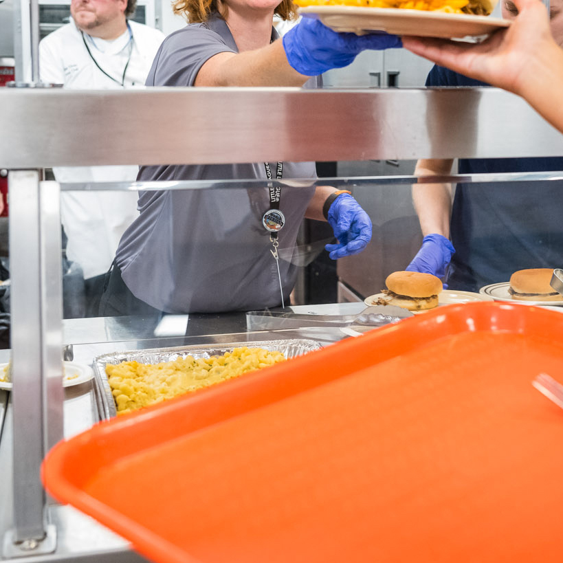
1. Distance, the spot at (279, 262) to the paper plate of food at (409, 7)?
The real-world distance between the spot at (279, 262) and the paper plate of food at (409, 7) is approximately 55.6 centimetres.
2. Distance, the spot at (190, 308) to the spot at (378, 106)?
The real-world distance between the spot at (190, 308) and the spot at (378, 106) is approximately 63.4 centimetres.
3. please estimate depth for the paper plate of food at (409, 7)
The image puts the paper plate of food at (409, 7) at a depth of 114.8 centimetres.
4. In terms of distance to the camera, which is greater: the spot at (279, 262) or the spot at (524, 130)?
Seen from the camera, of the spot at (279, 262) and the spot at (524, 130) the further one is the spot at (279, 262).
